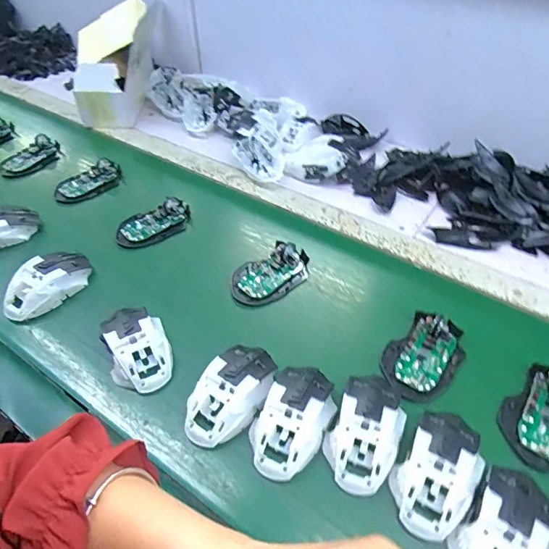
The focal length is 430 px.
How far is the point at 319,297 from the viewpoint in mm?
562

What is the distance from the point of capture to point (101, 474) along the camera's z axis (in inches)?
10.74

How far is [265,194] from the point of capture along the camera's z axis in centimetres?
71.0

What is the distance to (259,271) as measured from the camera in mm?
577

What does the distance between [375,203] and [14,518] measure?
0.601 meters

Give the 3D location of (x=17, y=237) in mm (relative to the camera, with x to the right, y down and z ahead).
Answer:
(-373, -53, 624)

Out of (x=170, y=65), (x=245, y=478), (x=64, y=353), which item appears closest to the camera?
(x=245, y=478)

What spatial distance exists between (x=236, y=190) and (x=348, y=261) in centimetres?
24.5

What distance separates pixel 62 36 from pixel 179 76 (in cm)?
53.2

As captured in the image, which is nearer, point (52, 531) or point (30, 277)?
point (52, 531)

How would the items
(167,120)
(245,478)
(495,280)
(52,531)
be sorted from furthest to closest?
(167,120) → (495,280) → (245,478) → (52,531)

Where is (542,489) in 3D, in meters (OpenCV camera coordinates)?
(0.239, 0.192, 0.385)

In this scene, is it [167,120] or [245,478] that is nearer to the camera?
[245,478]

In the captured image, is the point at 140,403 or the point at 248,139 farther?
the point at 248,139

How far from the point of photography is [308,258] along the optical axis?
59.5cm

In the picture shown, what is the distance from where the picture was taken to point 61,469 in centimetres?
27.8

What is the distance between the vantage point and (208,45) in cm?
97.2

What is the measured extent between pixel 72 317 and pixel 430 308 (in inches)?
17.76

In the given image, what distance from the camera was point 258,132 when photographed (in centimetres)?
78.2

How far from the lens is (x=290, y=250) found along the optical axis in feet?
1.934

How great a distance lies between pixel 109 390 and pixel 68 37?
46.68 inches

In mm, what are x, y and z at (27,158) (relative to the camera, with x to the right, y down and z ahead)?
(-447, -209, 782)

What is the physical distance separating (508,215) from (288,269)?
13.69 inches
